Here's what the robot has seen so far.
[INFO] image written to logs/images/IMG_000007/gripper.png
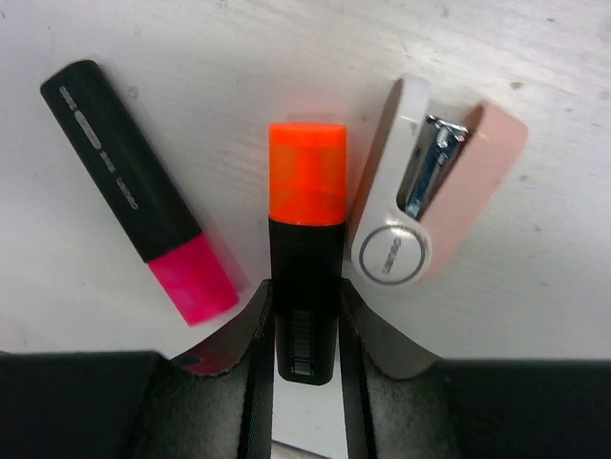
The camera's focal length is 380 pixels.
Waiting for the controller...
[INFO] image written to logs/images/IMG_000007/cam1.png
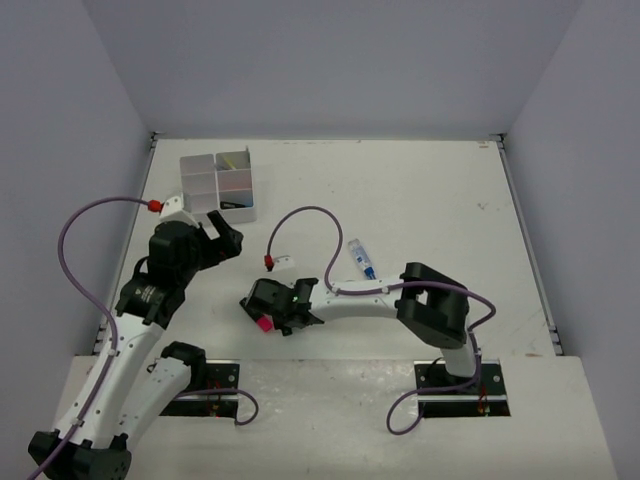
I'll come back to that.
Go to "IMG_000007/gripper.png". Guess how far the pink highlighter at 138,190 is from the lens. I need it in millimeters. 134
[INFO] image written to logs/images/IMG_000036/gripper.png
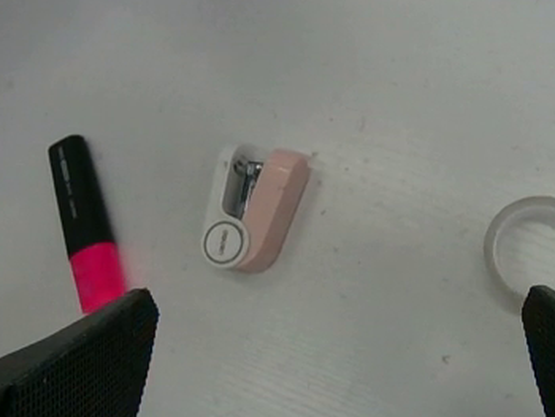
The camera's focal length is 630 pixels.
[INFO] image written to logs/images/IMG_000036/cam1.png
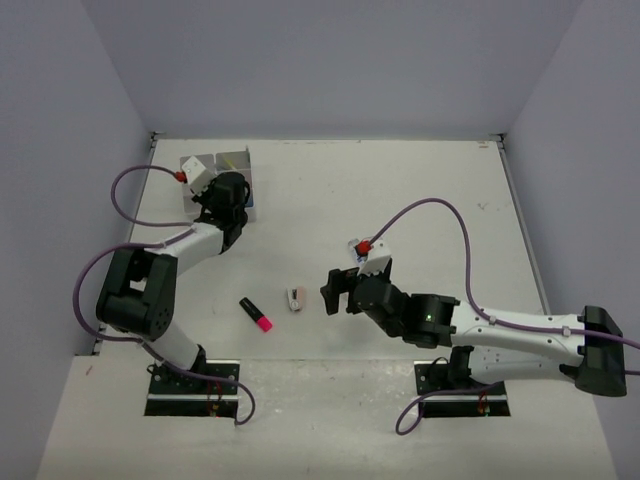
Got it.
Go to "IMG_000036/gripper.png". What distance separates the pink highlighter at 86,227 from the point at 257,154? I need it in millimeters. 102
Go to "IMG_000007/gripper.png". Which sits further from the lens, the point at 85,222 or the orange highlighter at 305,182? point at 85,222
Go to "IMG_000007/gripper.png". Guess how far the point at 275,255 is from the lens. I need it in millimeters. 133
